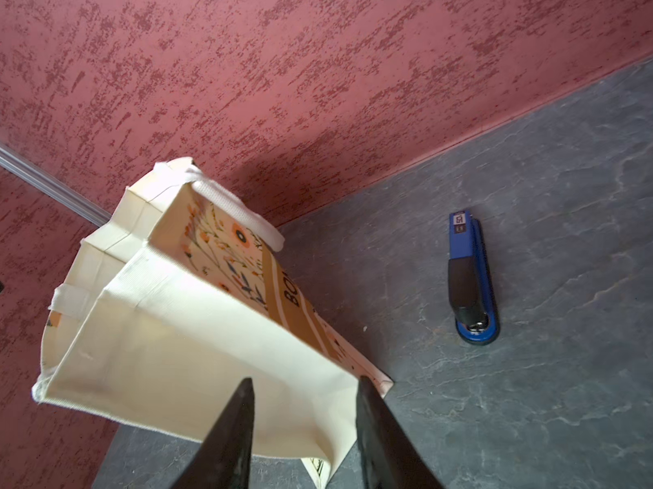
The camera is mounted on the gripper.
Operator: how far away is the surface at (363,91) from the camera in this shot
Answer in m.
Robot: 0.456
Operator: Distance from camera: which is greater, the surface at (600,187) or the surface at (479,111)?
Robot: surface at (479,111)
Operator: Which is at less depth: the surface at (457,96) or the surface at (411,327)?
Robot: surface at (411,327)
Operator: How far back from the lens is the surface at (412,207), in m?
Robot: 0.473
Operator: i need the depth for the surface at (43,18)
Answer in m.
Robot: 0.386
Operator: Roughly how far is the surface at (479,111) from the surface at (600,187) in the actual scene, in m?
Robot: 0.208
